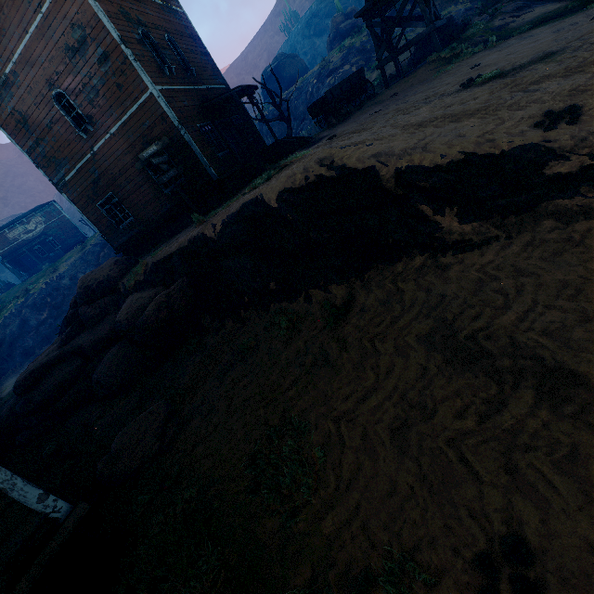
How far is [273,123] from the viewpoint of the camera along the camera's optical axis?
3438 cm

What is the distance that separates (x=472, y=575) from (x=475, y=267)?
12.5ft

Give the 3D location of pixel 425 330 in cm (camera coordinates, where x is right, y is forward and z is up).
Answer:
(182, 420, -48)

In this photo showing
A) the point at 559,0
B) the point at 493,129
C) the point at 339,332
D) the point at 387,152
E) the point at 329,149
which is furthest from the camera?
the point at 559,0

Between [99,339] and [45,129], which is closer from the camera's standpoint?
[99,339]

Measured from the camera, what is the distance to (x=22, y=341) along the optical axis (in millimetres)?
30250

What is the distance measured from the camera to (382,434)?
3.31m

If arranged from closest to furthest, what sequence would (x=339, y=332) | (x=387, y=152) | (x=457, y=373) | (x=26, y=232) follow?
(x=457, y=373) < (x=339, y=332) < (x=387, y=152) < (x=26, y=232)

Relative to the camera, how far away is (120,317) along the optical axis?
964cm

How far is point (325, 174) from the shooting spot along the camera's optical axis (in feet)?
23.6

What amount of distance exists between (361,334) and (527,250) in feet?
8.84

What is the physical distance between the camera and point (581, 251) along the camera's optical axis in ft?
12.5

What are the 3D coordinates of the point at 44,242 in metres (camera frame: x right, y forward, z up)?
(-37.18, 43.66, 7.98)

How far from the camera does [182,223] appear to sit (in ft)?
50.0

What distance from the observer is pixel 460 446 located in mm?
2811

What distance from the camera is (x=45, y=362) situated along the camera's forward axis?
10.8 metres

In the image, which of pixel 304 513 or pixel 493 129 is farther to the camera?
pixel 493 129

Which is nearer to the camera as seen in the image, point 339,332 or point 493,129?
point 339,332

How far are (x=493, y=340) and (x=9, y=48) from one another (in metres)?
19.4

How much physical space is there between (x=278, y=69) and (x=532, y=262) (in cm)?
4841

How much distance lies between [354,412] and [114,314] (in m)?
10.9

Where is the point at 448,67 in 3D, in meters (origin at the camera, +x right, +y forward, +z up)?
(6.35, 12.44, 9.62)

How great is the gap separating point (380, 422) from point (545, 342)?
1.95 metres
